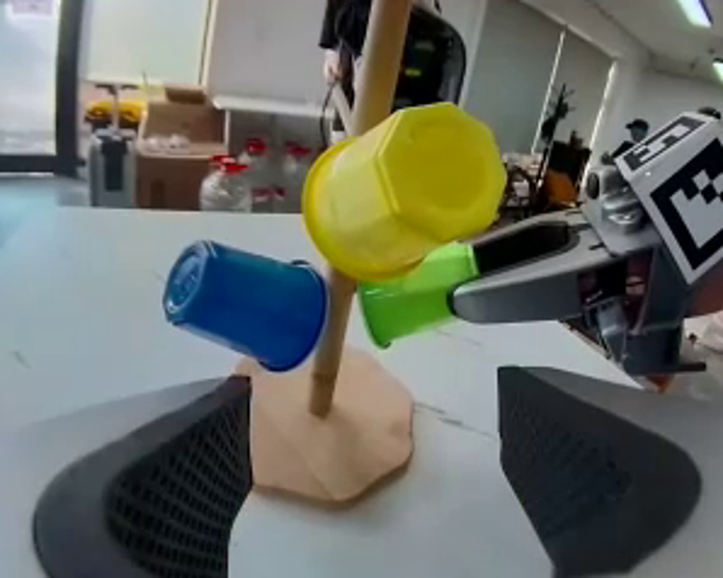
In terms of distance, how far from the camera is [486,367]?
15.45 inches

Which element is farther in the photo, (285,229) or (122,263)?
(285,229)

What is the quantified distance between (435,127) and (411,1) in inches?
4.04

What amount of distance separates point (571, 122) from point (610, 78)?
0.948m

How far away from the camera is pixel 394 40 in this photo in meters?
0.156

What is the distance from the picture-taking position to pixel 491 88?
3.405 meters

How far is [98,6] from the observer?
1668mm

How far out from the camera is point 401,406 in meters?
0.317

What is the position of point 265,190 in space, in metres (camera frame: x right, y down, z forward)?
(-0.615, -0.606, 2.226)

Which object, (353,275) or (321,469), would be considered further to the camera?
(321,469)

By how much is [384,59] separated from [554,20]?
4.792 meters

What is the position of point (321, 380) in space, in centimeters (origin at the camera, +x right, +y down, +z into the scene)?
(-2.9, 6.7, 27.5)

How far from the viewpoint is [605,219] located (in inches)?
7.84

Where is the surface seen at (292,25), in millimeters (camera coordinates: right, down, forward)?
(-517, -1828, 2122)

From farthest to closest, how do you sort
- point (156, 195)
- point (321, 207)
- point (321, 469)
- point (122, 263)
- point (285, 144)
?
point (285, 144)
point (156, 195)
point (122, 263)
point (321, 469)
point (321, 207)

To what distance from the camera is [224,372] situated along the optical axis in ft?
1.064

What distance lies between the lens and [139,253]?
441 mm

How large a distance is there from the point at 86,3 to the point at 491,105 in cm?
387.4

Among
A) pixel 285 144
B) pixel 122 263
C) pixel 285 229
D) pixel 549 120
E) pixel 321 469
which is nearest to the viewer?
pixel 321 469

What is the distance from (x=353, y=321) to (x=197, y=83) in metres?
2.668

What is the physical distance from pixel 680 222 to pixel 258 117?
92.24 inches

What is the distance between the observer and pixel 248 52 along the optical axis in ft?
6.945

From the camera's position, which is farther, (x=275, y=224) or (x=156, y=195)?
(x=156, y=195)
